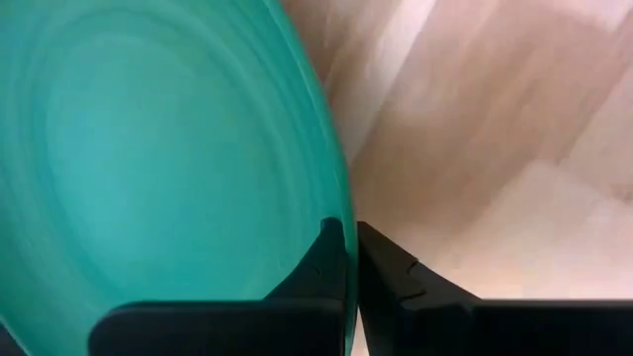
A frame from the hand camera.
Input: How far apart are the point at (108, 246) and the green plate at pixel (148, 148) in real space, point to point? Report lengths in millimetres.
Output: 63 millimetres
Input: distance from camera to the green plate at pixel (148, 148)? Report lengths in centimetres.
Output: 14.4 centimetres
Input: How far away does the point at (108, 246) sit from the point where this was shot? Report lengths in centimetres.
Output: 16.6 centimetres
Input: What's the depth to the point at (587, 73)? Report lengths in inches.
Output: 3.5 inches
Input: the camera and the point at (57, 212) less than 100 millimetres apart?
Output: Nope
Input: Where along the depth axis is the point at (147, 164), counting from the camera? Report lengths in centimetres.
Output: 14.6 centimetres
